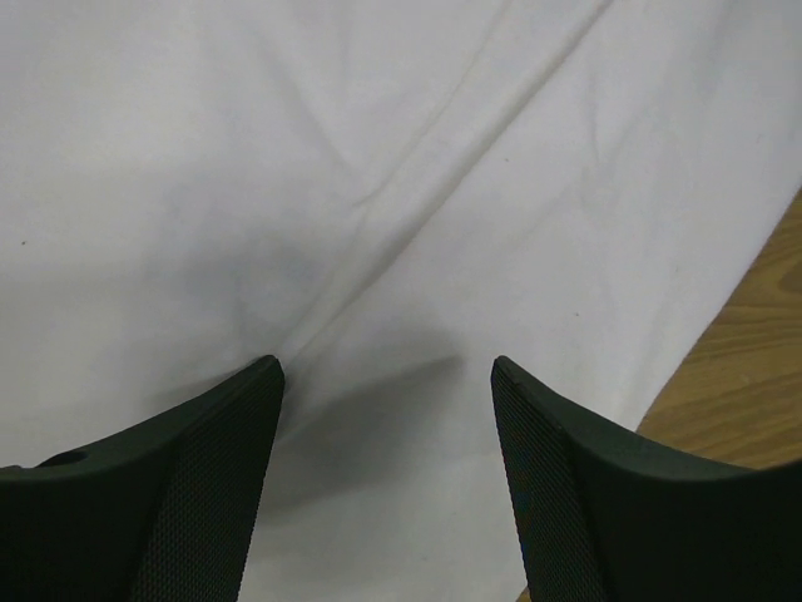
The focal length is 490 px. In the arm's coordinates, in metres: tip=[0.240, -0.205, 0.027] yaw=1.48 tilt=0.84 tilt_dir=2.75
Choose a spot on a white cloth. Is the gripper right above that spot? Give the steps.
White cloth: pixel (385, 195)
Where the gripper would land: (372, 360)
Error right in the picture ≈ 0.005 m
Error up in the picture ≈ 0.054 m
Picture right, in the arm's axes = (cos(yaw), sin(yaw)) = (cos(1.48), sin(1.48)) = (0.091, 0.996)
Picture up, in the arm's axes = (-sin(yaw), cos(yaw)) = (-0.996, 0.091)
Move = error right × picture right + error up × picture up = 0.005 × (0.091, 0.996) + 0.054 × (-0.996, 0.091) = (-0.053, 0.010) m
Target = tip + move = (0.240, -0.205) + (-0.053, 0.010) = (0.187, -0.195) m
Distance to move = √((-0.053)² + 0.010²) = 0.054 m
Lined up (within 0.02 m)? 0.054 ≥ 0.02, so no
